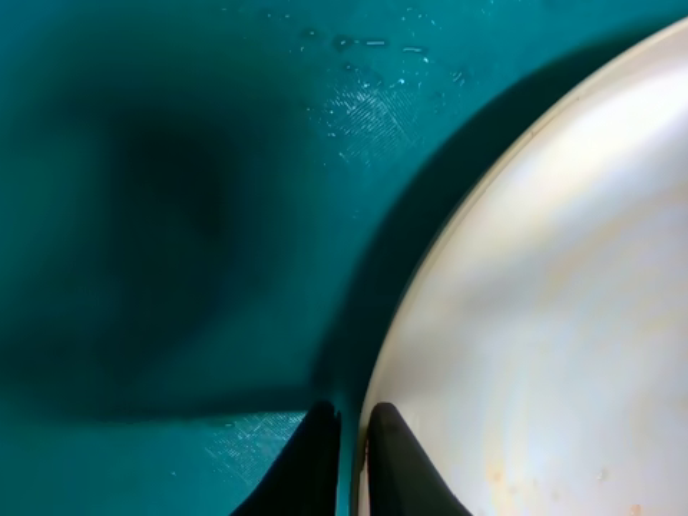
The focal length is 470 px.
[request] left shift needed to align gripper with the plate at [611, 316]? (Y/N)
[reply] N
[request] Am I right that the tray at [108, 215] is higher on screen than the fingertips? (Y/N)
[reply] Y
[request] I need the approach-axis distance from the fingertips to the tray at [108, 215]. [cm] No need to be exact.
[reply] 1
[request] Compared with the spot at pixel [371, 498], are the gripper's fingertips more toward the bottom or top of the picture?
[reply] top
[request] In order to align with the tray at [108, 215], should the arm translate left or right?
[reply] left
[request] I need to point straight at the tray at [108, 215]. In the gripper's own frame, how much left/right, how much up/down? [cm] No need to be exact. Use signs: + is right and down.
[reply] (-4, -4)
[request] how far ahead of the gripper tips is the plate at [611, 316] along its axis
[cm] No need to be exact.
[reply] 2
